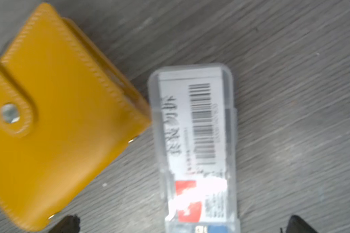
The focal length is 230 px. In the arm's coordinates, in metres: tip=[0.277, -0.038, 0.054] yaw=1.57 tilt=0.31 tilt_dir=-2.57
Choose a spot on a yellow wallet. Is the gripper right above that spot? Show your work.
Yellow wallet: pixel (41, 117)
Going straight down, the gripper lands at: (193, 183)
Offset right in the picture ≈ -0.081 m
Offset up in the picture ≈ 0.033 m
Picture right, in the arm's axes = (cos(yaw), sin(yaw)) = (cos(1.57), sin(1.57)) = (0.001, 1.000)
Picture up, in the arm's axes = (-sin(yaw), cos(yaw)) = (-1.000, 0.001)
Move = offset right × picture right + offset up × picture up = -0.081 × (0.001, 1.000) + 0.033 × (-1.000, 0.001) = (-0.033, -0.081) m
Goal = tip + move = (0.277, -0.038) + (-0.033, -0.081) = (0.244, -0.119) m
Length of the move = √((-0.033)² + (-0.081)²) = 0.087 m
Lined up (within 0.02 m)? 0.087 ≥ 0.02, so no
